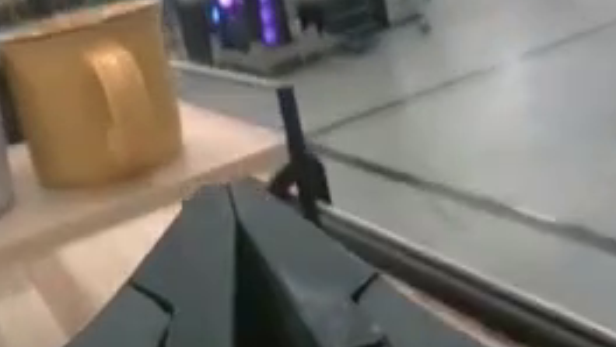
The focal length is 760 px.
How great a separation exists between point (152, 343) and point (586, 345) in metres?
0.44

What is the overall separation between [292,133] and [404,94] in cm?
359.7

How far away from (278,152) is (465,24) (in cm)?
485.2

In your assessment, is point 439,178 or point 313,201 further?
point 439,178

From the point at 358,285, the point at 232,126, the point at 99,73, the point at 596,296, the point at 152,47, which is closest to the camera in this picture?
the point at 358,285

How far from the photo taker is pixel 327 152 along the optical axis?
3466 millimetres

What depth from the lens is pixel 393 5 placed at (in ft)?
18.41

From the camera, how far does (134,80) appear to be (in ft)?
1.28

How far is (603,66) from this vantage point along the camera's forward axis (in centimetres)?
392.7

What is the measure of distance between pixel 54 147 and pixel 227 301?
379mm

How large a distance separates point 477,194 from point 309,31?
101.05 inches

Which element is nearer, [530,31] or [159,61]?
[159,61]

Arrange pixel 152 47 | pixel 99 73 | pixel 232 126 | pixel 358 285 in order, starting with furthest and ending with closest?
1. pixel 232 126
2. pixel 152 47
3. pixel 99 73
4. pixel 358 285

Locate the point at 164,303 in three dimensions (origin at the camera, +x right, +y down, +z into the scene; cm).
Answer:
(-1.3, 1.2, 7.0)

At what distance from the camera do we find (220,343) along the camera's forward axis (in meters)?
0.07

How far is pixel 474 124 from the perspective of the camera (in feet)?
11.46

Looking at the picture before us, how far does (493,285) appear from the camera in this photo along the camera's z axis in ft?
1.74

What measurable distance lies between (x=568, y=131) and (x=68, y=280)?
288.6 centimetres

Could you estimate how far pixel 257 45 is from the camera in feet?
16.56

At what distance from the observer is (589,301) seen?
219.0 cm

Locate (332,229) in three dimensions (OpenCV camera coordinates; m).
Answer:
(0.016, 0.044, 0.640)

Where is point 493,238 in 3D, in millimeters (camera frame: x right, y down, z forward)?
(554, 193, 2565)
